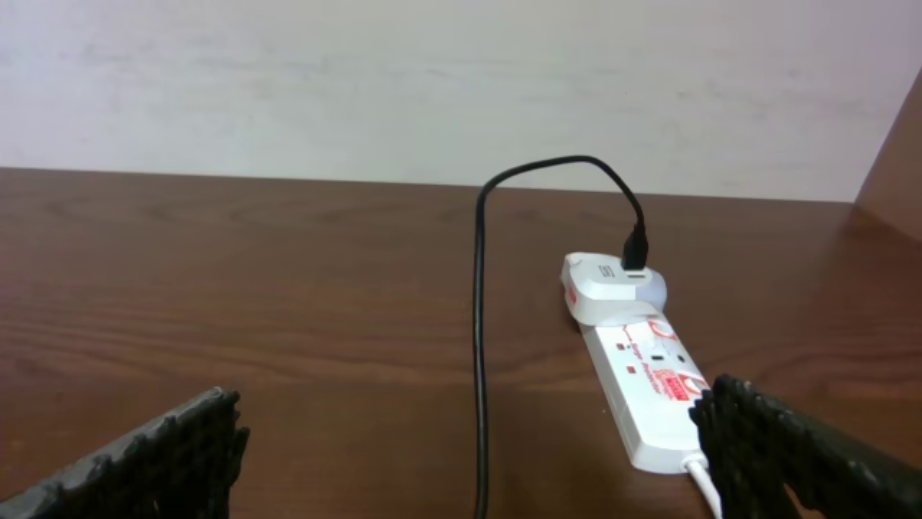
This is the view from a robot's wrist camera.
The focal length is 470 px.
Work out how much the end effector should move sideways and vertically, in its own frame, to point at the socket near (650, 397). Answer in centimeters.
Right: 11.8 cm, then down: 12.6 cm.

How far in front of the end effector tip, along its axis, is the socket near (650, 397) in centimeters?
Approx. 15.5 cm.

